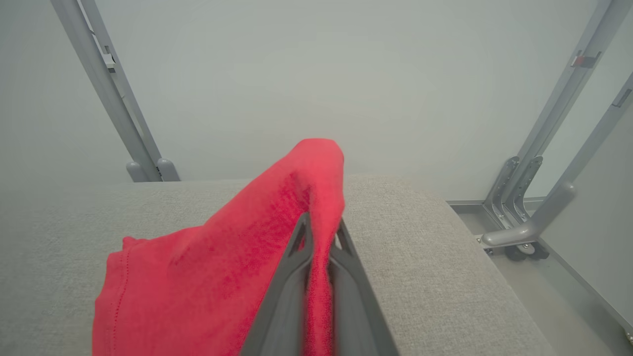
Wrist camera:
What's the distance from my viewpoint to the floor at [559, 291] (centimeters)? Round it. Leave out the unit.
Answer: 60
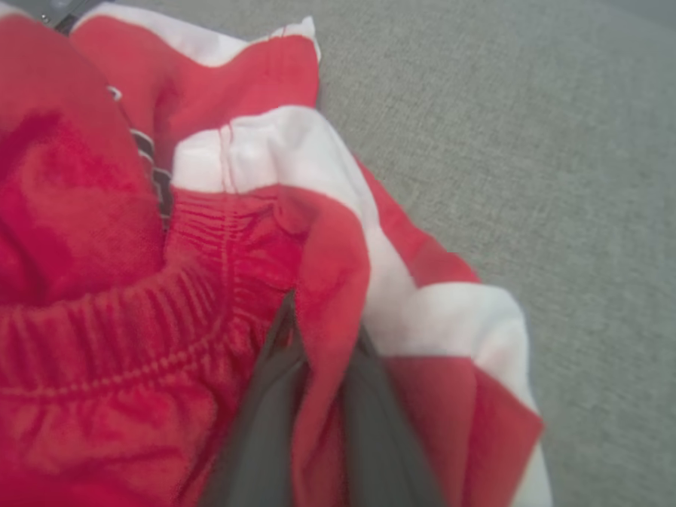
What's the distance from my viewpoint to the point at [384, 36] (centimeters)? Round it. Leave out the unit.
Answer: 15
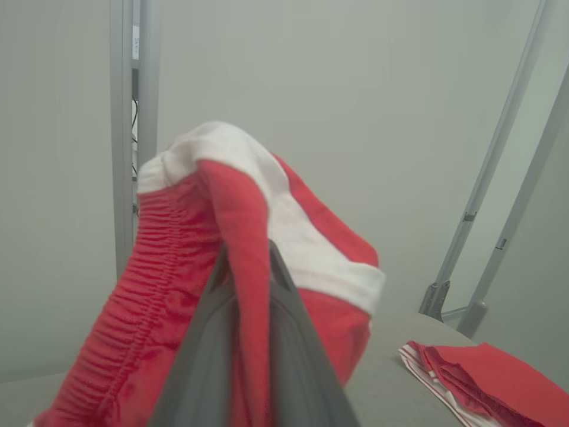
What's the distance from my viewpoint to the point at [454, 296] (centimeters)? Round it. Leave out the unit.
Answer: 110
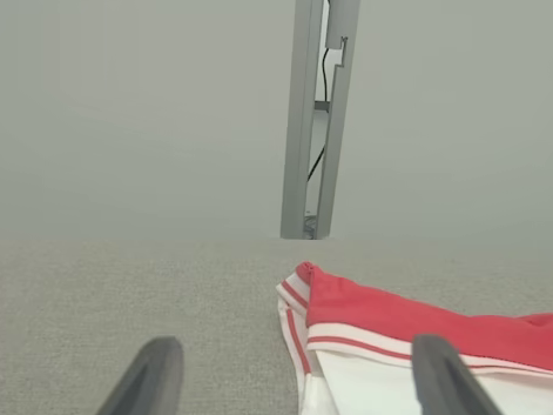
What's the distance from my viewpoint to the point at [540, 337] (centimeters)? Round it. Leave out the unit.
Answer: 29
